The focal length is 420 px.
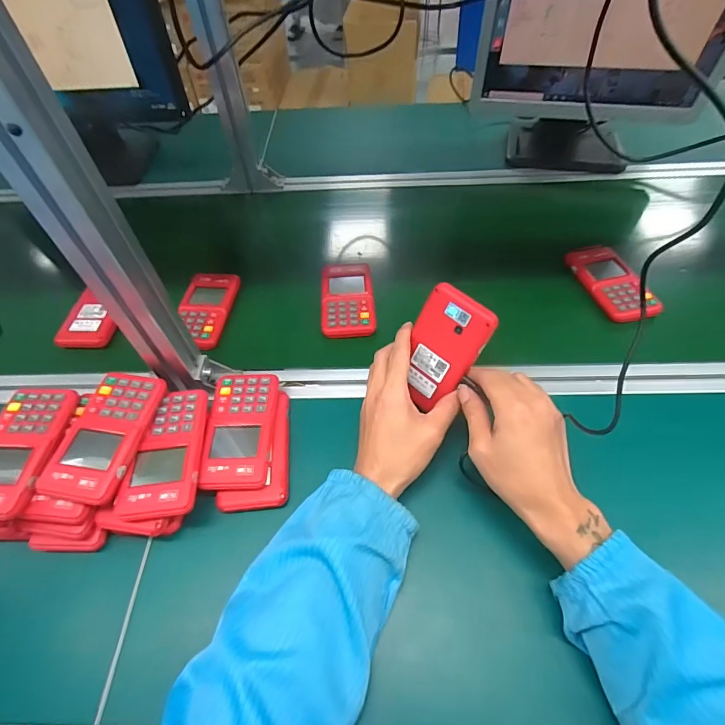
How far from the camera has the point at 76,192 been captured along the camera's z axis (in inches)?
11.28

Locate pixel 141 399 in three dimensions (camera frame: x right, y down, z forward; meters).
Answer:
(-0.223, 0.037, 0.421)

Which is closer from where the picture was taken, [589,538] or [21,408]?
[589,538]

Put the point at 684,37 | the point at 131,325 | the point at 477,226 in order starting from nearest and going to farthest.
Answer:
1. the point at 131,325
2. the point at 684,37
3. the point at 477,226

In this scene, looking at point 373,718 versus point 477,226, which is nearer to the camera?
point 373,718

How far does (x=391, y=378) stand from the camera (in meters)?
0.40

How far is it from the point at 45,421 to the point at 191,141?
0.65 meters

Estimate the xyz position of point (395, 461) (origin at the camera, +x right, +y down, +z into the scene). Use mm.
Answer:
(30, 88, 377)

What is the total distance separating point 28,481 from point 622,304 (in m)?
0.68

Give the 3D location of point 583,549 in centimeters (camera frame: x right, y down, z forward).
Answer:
(16.8, 14.2, 32.3)

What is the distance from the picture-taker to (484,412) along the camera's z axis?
0.39m

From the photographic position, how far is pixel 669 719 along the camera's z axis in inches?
10.78

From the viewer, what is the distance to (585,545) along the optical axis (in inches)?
12.71

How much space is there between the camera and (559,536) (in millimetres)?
331

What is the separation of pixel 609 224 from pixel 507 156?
22.3 cm

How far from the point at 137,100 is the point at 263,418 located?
61.8 cm

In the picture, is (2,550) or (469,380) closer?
(469,380)

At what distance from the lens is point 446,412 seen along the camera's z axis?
0.40m

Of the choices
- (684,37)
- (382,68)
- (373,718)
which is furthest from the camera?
(382,68)

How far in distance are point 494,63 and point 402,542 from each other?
0.72m

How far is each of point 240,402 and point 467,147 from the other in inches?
26.60

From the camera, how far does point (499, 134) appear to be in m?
0.79

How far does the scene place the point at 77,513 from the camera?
1.229 feet
